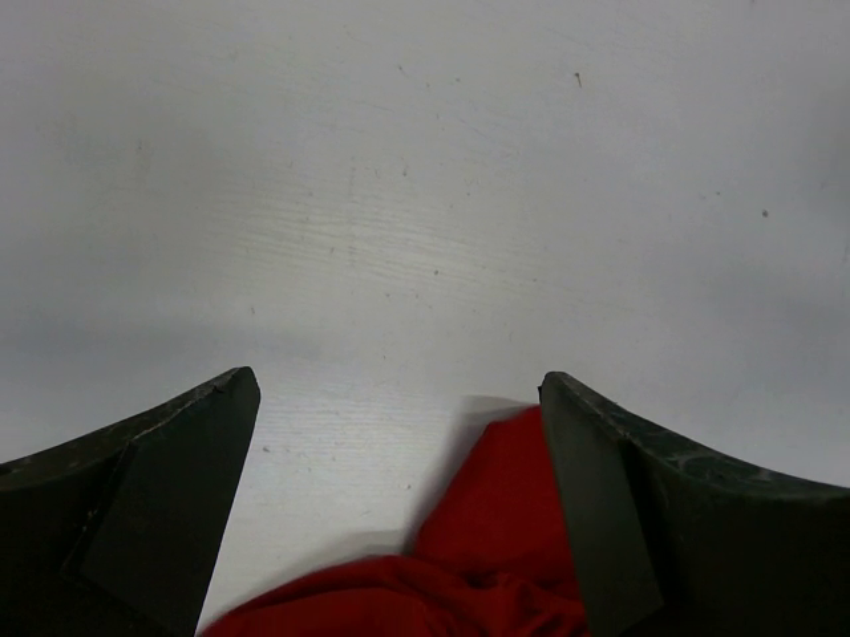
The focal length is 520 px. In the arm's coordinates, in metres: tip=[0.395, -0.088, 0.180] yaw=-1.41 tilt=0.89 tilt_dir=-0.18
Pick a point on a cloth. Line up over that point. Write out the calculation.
Cloth: at (488, 567)
Going straight down, the gripper lands at: (299, 337)
Gap right in the image ≈ 0.113 m
Gap up in the image ≈ -0.149 m
Image right, in the arm's axes = (cos(yaw), sin(yaw)) = (cos(-1.41), sin(-1.41)) = (0.160, -0.987)
Image up, in the arm's axes = (-sin(yaw), cos(yaw)) = (0.987, 0.160)
Move = gap right * image right + gap up * image up = 0.113 * (0.160, -0.987) + (-0.149) * (0.987, 0.160) = (-0.129, -0.135) m
Target = tip + move = (0.395, -0.088) + (-0.129, -0.135) = (0.266, -0.223) m
Distance to move = sqrt((-0.129)^2 + (-0.135)^2) = 0.187 m
Lined up before the move (within 0.02 m)? 0.187 >= 0.02, so no
